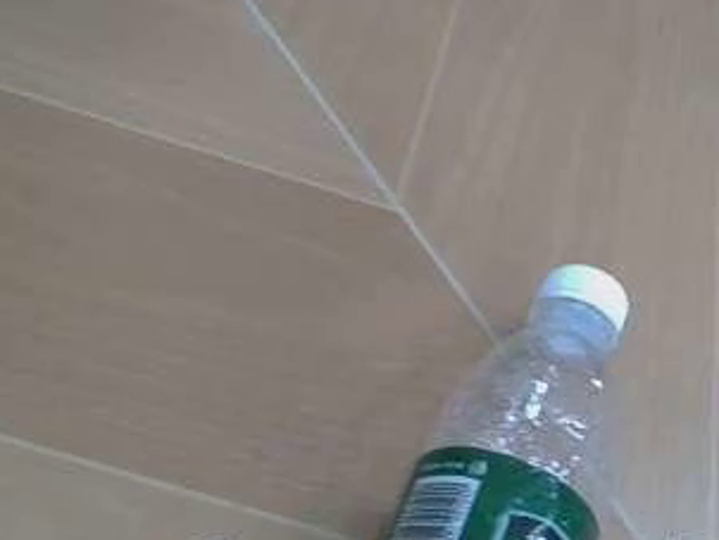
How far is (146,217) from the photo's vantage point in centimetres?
35.9

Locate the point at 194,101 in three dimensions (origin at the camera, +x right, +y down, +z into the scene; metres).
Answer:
(-0.068, -0.070, 0.399)

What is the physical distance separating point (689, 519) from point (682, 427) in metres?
0.038

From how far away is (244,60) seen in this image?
16.45 inches

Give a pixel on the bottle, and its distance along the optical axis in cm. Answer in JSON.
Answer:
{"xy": [498, 486], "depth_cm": 25.2}

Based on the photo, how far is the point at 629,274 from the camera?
0.387 meters

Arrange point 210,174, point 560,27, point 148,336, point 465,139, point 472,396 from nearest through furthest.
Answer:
1. point 472,396
2. point 148,336
3. point 210,174
4. point 465,139
5. point 560,27

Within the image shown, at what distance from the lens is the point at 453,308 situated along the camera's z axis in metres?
0.361

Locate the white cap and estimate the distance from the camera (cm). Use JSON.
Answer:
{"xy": [582, 296], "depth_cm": 31.6}

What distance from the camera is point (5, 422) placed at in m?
0.301

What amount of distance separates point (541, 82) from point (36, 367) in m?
0.265

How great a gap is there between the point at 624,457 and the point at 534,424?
0.270 ft

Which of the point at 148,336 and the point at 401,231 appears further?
the point at 401,231

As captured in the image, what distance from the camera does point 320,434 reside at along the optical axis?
12.55 inches

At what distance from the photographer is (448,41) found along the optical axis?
45.2cm

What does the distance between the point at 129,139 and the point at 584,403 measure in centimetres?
20.9

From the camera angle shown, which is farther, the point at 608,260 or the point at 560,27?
the point at 560,27

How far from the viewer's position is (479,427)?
0.888ft

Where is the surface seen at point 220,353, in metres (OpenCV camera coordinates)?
(-0.049, 0.030, 0.330)
